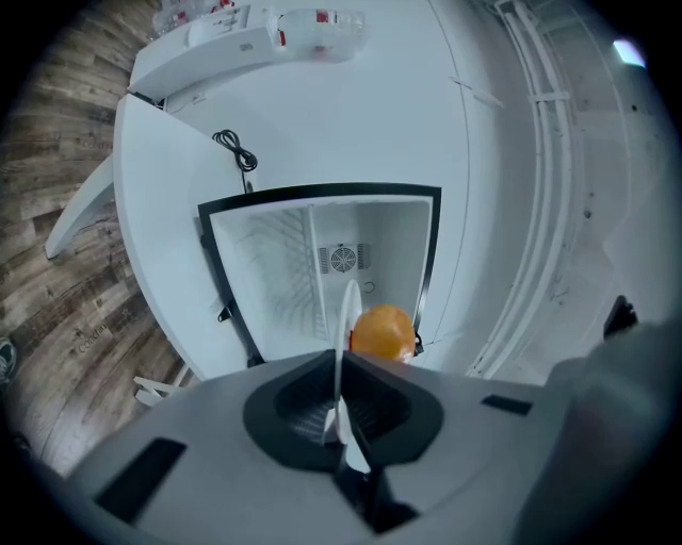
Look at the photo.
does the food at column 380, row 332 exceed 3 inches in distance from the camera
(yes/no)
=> yes
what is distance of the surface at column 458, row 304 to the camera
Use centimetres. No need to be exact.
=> 143 centimetres
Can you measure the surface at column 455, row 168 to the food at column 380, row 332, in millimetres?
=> 1291 millimetres
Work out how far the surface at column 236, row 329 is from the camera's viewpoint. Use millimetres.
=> 338 millimetres
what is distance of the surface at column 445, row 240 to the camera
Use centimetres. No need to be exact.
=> 108 centimetres
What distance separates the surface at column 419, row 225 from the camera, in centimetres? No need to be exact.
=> 33 centimetres
